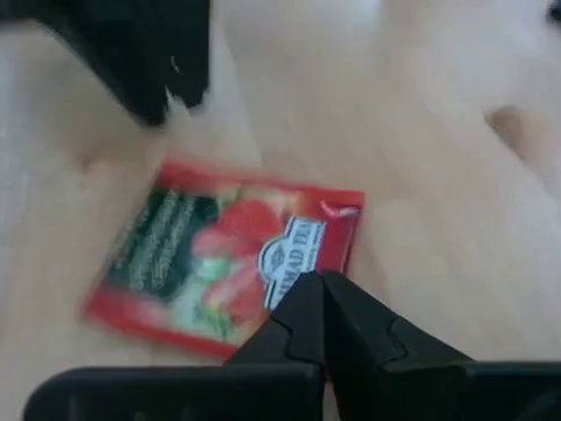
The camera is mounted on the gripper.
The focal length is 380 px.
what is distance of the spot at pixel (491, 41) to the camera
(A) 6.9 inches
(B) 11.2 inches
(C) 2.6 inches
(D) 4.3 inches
(A)
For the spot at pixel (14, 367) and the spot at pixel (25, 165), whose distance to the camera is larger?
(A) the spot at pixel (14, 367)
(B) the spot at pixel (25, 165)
(B)
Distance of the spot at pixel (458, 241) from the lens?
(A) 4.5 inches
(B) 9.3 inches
(A)
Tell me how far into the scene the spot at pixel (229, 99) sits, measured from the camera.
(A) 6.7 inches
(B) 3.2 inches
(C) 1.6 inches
(A)
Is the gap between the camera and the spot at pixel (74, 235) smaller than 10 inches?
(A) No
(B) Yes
(B)
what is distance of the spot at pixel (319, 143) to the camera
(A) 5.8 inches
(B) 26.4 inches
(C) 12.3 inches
(A)
